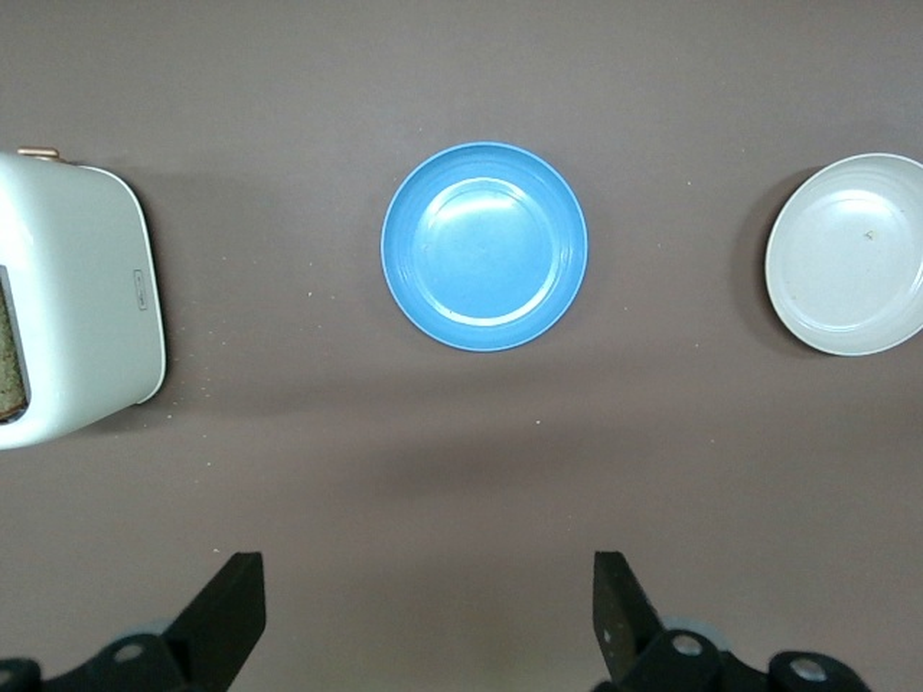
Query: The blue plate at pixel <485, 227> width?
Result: 0.198 m
